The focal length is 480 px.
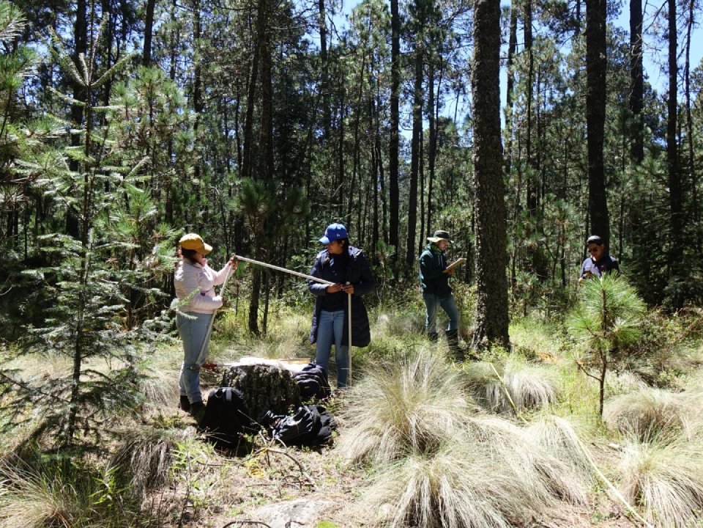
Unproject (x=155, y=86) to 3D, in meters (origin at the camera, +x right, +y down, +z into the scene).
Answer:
(-3.37, -3.06, 8.53)

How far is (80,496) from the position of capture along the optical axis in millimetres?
2918

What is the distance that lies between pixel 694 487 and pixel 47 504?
150 inches

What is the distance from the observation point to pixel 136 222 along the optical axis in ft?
20.8

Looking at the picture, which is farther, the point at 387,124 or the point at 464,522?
the point at 387,124

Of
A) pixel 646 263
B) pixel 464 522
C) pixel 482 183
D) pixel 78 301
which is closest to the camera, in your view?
pixel 464 522

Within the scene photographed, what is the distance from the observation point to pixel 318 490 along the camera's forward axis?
3.34 metres

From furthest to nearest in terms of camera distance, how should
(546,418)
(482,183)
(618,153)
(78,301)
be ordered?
(618,153)
(482,183)
(546,418)
(78,301)

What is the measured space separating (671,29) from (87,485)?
528 inches

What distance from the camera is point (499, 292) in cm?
624

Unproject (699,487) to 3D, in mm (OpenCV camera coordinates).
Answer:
(2166, 1387, 2852)

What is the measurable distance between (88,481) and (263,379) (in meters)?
1.73

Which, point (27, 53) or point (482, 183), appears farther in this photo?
point (482, 183)

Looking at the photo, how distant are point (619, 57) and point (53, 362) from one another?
23030mm

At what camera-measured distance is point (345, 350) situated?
5194 mm

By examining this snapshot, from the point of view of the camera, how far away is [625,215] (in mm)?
17977

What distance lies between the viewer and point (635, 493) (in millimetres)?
3011

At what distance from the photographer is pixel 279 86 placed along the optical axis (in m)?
19.5

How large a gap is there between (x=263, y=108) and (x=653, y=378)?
24.0 ft

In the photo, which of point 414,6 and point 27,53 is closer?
point 27,53

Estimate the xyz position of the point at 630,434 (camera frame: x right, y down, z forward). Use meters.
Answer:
(2.34, 1.43, 3.89)

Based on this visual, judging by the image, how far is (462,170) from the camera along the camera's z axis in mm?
25085

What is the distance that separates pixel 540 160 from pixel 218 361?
15096 millimetres
